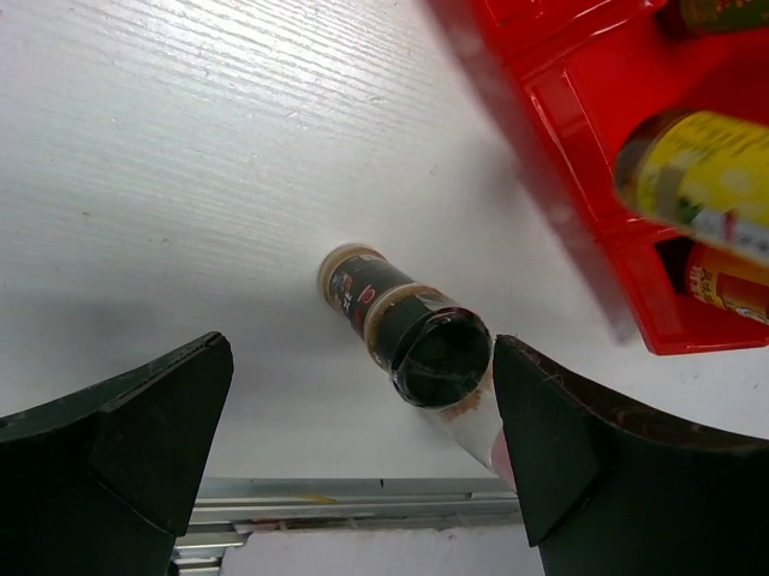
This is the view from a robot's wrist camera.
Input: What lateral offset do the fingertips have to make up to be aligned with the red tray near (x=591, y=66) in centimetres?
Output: right by 13.0 cm
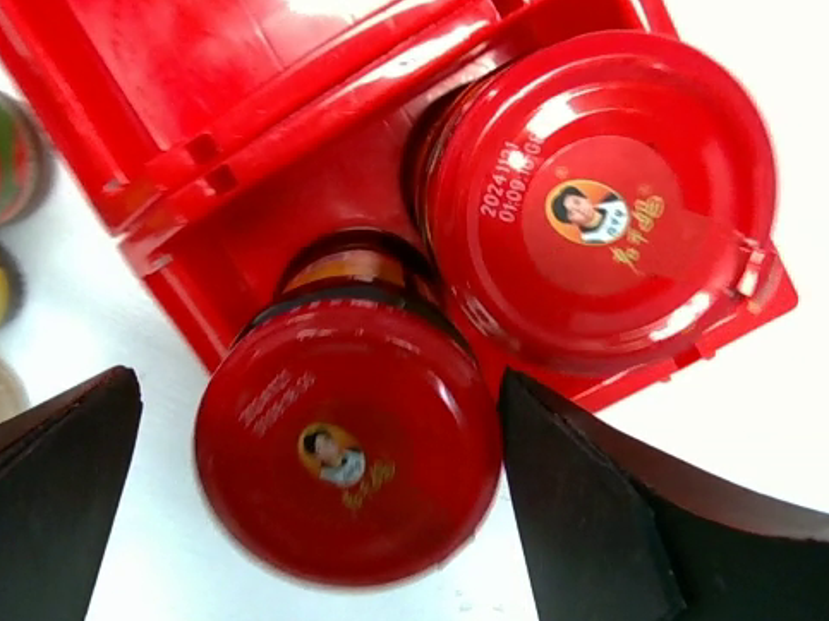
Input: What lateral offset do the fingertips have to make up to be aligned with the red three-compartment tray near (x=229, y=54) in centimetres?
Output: left by 3.8 cm
